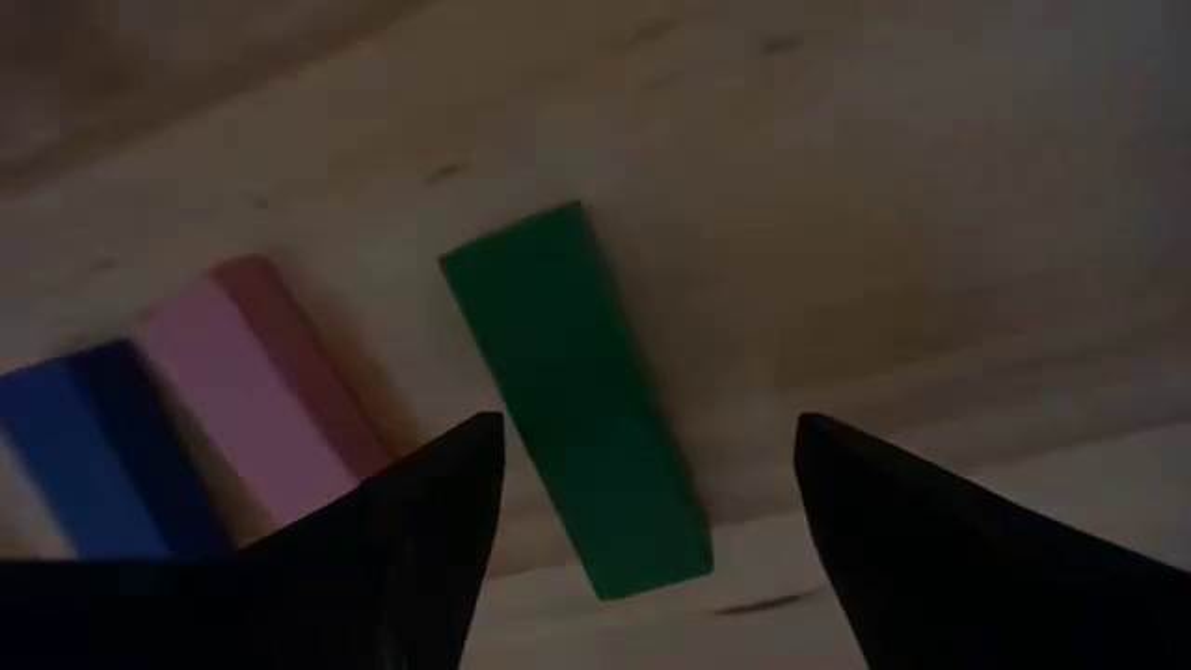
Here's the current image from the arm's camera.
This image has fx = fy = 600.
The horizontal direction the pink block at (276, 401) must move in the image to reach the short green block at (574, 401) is right.
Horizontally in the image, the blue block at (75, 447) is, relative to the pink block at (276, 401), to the left.
